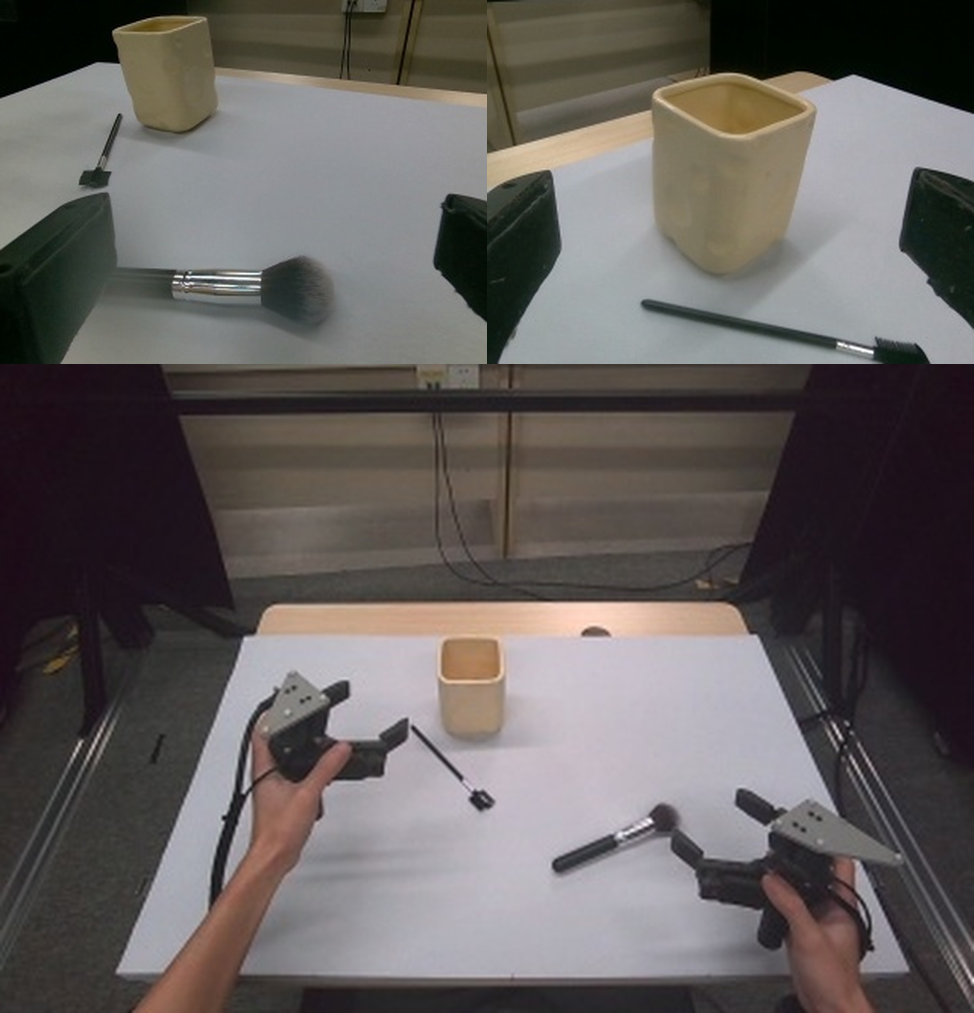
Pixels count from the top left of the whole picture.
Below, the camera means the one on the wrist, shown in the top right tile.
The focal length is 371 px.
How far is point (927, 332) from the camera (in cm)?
21.9
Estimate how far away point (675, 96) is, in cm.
24.3
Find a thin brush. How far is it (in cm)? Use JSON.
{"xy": [775, 331], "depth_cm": 21.3}
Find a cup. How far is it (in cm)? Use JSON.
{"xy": [730, 169], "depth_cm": 19.6}
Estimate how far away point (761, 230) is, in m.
0.239
